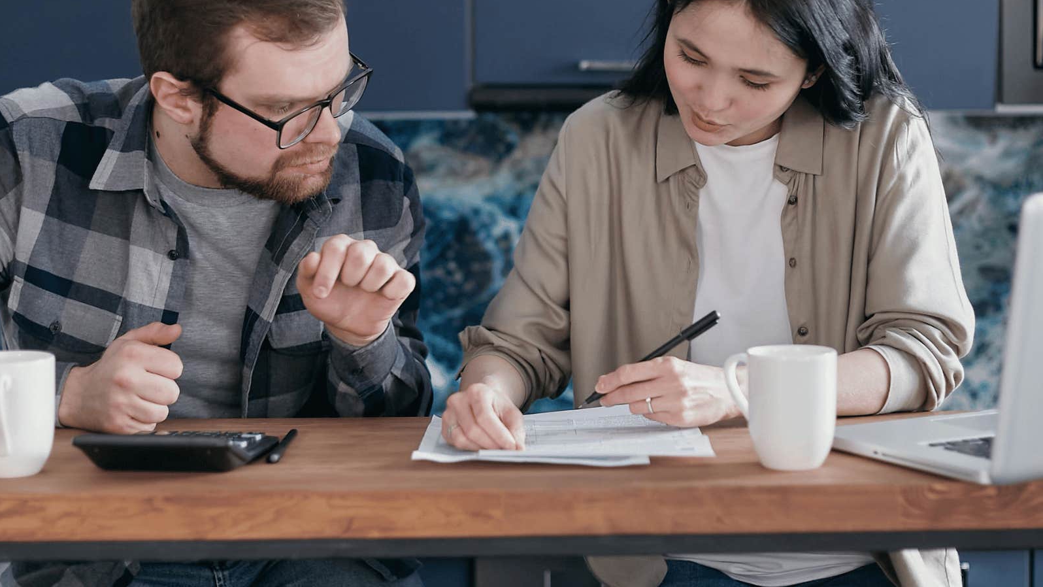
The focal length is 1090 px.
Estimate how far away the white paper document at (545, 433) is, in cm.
112.6
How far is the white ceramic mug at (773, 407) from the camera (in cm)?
101.5
